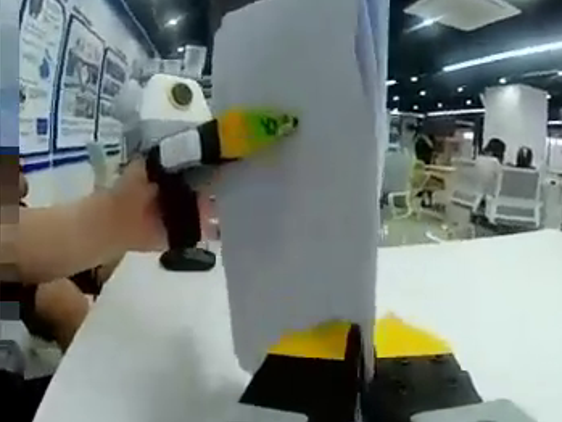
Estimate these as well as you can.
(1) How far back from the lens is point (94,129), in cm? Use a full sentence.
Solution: Looking through the camera, point (94,129) is about 306.7 cm away.
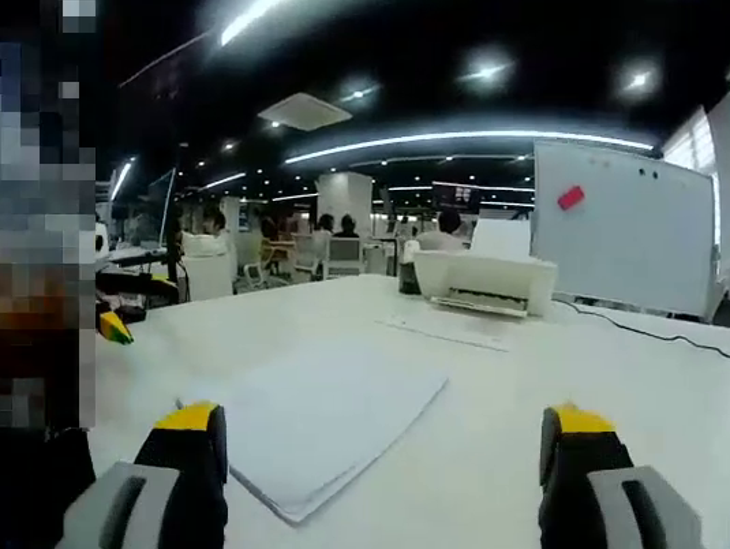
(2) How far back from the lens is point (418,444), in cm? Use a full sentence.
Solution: Looking through the camera, point (418,444) is about 23.3 cm away.
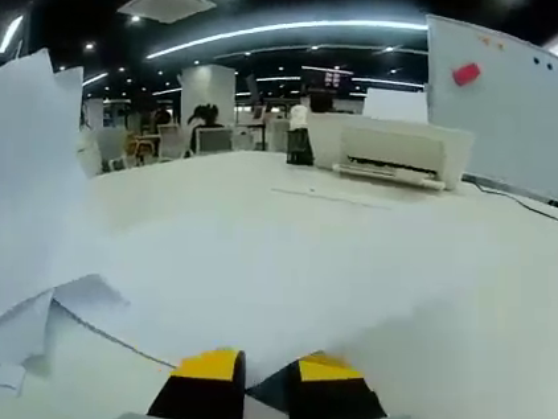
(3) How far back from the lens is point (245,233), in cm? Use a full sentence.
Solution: Looking through the camera, point (245,233) is about 27.2 cm away.
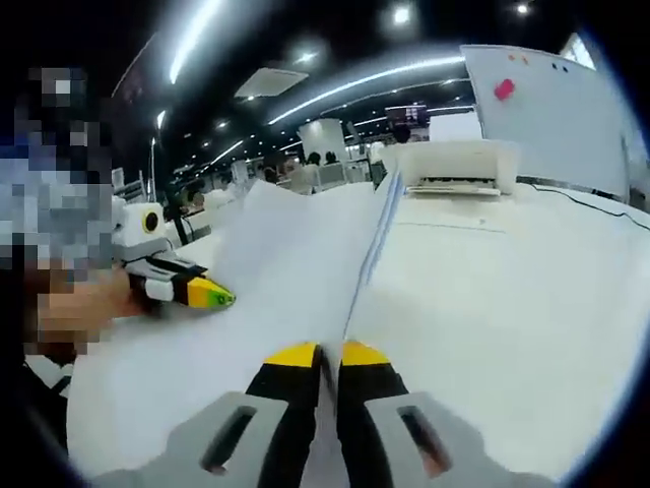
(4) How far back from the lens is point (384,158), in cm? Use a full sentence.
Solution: Looking through the camera, point (384,158) is about 59.8 cm away.
